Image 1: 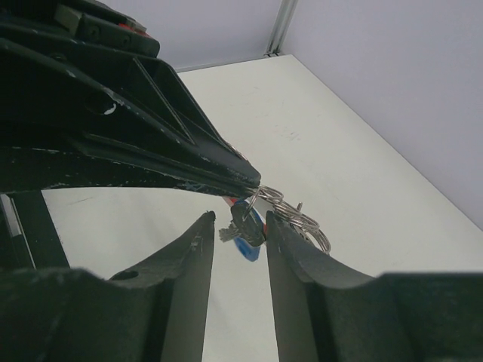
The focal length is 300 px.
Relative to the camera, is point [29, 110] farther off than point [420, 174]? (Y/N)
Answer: N
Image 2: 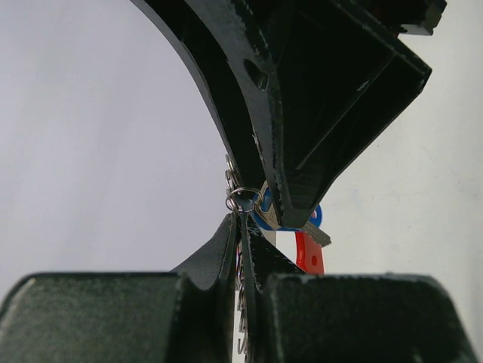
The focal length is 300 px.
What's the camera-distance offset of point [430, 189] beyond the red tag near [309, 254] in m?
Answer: 0.173 m
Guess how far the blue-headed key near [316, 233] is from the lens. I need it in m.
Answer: 0.162 m
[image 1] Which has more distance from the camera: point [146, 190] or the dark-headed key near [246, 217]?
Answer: point [146, 190]
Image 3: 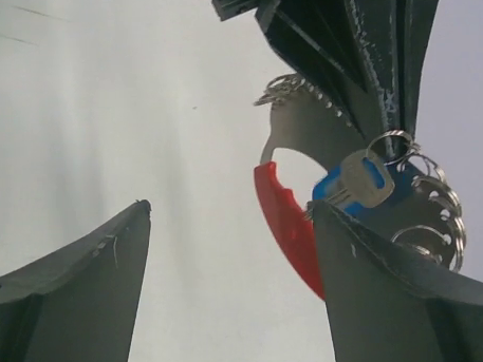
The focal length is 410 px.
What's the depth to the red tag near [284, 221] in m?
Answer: 0.239 m
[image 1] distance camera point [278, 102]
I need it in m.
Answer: 0.700 m
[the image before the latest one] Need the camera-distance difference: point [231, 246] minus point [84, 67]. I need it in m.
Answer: -0.591 m
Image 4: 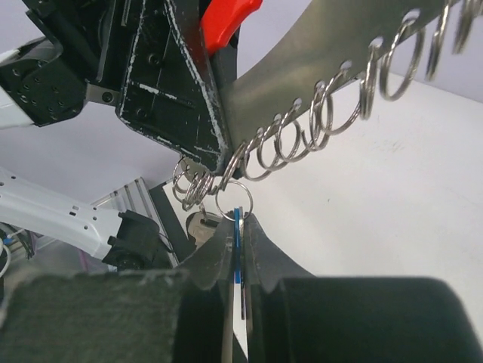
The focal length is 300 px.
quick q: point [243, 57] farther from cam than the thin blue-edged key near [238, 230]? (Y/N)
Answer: Y
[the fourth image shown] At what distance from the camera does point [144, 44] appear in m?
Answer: 0.158 m
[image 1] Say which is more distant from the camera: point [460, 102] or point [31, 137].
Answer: point [460, 102]
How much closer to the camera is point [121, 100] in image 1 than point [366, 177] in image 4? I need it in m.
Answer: 0.485 m
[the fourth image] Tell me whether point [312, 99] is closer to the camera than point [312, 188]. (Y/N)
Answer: Y
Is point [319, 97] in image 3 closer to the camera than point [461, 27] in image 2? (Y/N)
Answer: Y
